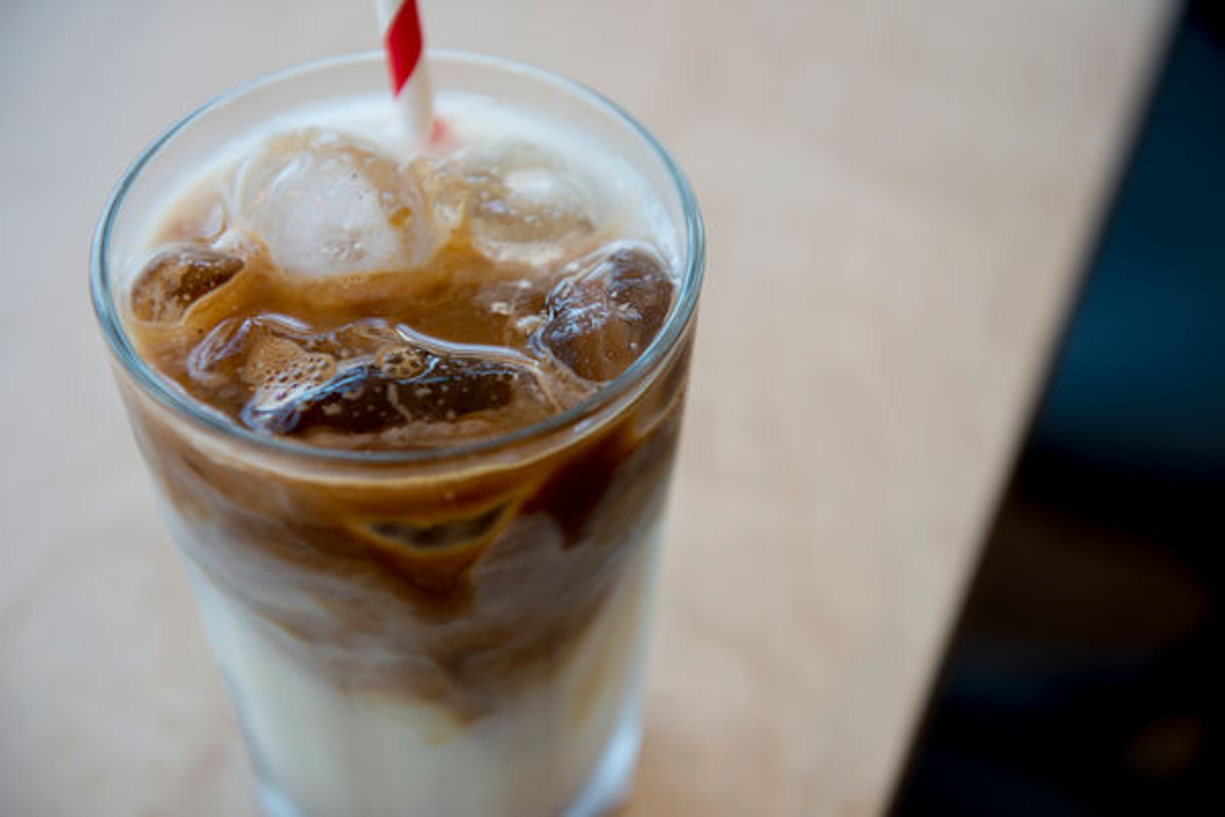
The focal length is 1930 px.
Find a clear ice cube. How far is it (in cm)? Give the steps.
Pixel: (331, 205)
Endpoints: (237, 176), (431, 235)
Size in pixels = sqrt((431 - 237)^2 + (235 - 176)^2) = 203 px
Real size: about 3.1 cm
Depth = focal length * real size / size in pixels = 1930 * 3.1 / 203 = 29.5 cm
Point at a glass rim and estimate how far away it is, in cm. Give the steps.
Pixel: (397, 454)
Endpoints: (96, 301), (703, 264)
Size in pixels = sqrt((703 - 96)^2 + (301 - 264)^2) = 608 px
Real size: about 8.1 cm
Depth = focal length * real size / size in pixels = 1930 * 8.1 / 608 = 25.7 cm
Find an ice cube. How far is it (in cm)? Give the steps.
Pixel: (378, 389)
Endpoints: (252, 395), (535, 382)
Size in pixels = sqrt((535 - 252)^2 + (395 - 382)^2) = 283 px
Real size: about 3.9 cm
Depth = focal length * real size / size in pixels = 1930 * 3.9 / 283 = 26.6 cm
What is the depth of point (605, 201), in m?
0.311
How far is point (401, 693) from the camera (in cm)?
28.5
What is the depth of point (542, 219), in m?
0.303
